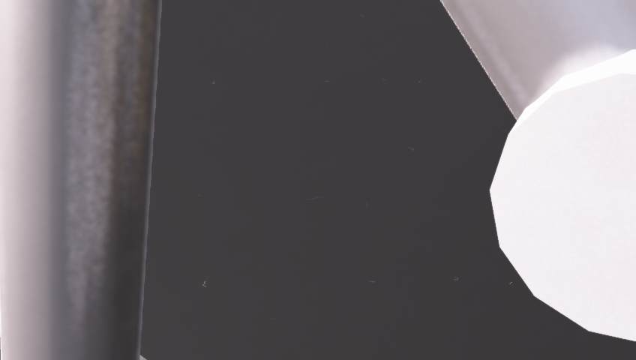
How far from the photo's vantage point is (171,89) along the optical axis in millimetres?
970

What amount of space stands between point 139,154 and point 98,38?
1.62 inches

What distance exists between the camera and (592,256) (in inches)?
7.84

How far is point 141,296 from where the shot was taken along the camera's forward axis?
318 mm

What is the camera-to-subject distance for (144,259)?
0.311 meters

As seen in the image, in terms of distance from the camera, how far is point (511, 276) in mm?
669

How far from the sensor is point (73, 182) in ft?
0.891

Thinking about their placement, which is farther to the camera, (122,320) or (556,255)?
(122,320)

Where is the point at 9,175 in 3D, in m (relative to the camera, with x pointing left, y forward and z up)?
(0.085, 0.276, 0.001)

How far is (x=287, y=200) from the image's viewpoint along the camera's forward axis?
30.18 inches

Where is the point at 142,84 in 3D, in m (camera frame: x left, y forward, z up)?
(0.047, 0.269, 0.026)

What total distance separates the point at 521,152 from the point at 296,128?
27.30 inches

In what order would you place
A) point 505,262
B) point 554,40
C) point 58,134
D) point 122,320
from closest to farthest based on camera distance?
point 554,40 → point 58,134 → point 122,320 → point 505,262

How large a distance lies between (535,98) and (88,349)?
167 millimetres

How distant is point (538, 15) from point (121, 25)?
0.111 m

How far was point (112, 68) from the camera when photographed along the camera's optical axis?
10.17 inches

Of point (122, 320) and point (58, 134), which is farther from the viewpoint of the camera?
point (122, 320)

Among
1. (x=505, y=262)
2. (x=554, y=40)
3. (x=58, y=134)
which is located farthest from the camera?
(x=505, y=262)

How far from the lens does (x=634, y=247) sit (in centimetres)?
19.5

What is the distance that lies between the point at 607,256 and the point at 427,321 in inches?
17.03

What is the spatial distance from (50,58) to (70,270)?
0.066m

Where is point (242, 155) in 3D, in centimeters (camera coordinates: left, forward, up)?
(6.3, 83.8, 2.0)

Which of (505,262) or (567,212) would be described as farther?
(505,262)
